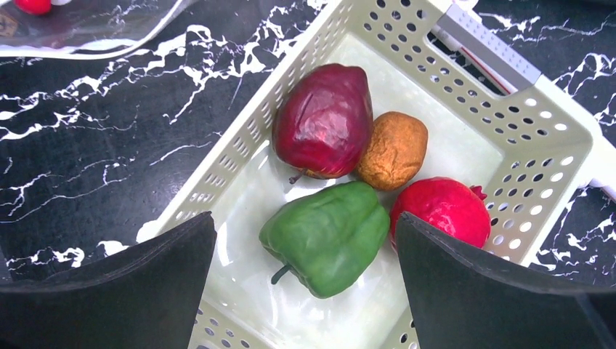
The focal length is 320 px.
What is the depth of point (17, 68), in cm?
25.8
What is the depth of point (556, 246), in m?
0.300
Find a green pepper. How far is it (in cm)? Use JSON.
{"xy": [324, 235], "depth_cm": 20.7}
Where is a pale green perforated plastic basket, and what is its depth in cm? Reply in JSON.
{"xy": [512, 142], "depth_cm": 27.7}
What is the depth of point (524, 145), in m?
0.270
